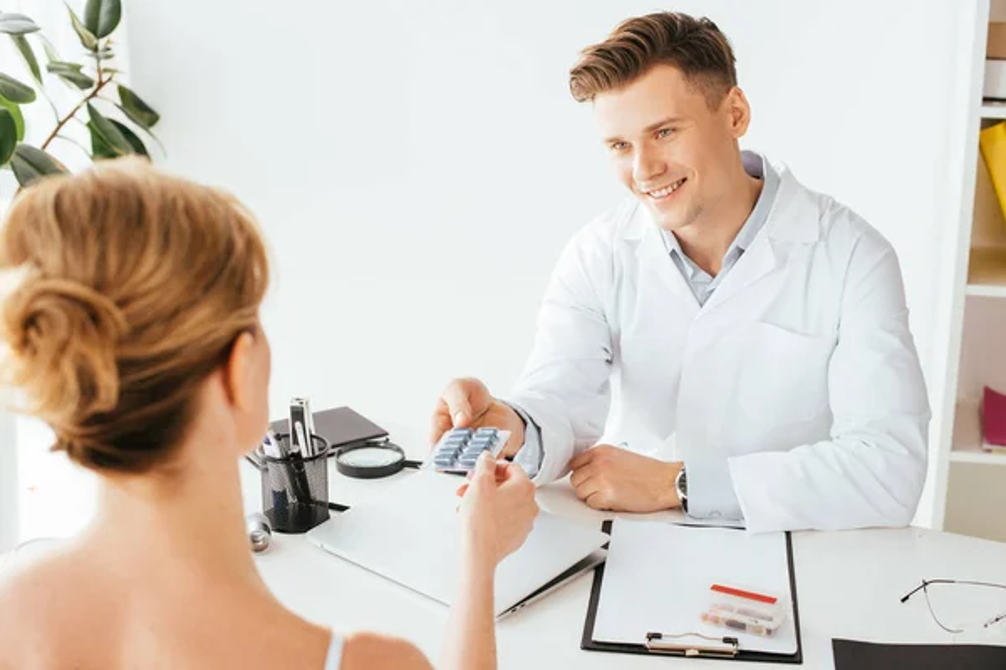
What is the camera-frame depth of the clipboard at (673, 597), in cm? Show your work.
Edge pixels: (592, 583), (797, 597)
Physical size across the view ≈ 21.5 cm
Apparent size = √((797 - 592)² + (597 - 583)²) = 205 px
Focal length ≈ 1050 px
Depth = focal length · physical size / apparent size = 1050 · 21.5 / 205 = 110.1 cm
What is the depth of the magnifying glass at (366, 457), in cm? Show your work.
Edge pixels: (335, 467), (405, 455)
Physical size across the view ≈ 10.8 cm
Apparent size = √((405 - 335)² + (467 - 455)²) = 71 px
Depth = focal length · physical size / apparent size = 1050 · 10.8 / 71 = 159.7 cm
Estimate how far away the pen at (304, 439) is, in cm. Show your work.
Edge pixels: (300, 422), (307, 457)
Physical size across the view ≈ 4.7 cm
Apparent size = √((307 - 300)² + (457 - 422)²) = 36 px
Depth = focal length · physical size / apparent size = 1050 · 4.7 / 36 = 137.1 cm
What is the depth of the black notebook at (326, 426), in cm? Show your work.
Edge pixels: (284, 448), (381, 427)
Physical size across the view ≈ 16.3 cm
Apparent size = √((381 - 284)² + (448 - 427)²) = 99 px
Depth = focal length · physical size / apparent size = 1050 · 16.3 / 99 = 172.9 cm
